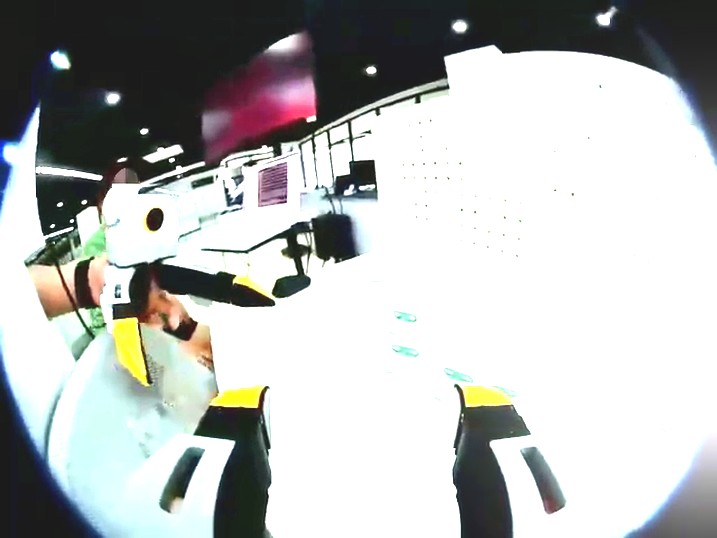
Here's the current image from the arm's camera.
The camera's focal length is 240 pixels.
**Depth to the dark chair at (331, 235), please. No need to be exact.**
Depth: 2.67 metres.

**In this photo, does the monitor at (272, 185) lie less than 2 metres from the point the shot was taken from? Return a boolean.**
true

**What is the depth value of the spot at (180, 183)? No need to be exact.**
Roughly 4.37 metres from the viewpoint.

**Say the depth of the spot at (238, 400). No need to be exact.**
Maybe 0.08 metres.

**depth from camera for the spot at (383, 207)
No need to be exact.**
Around 0.51 metres.

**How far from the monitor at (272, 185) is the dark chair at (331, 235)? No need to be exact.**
It's about 1.89 metres.

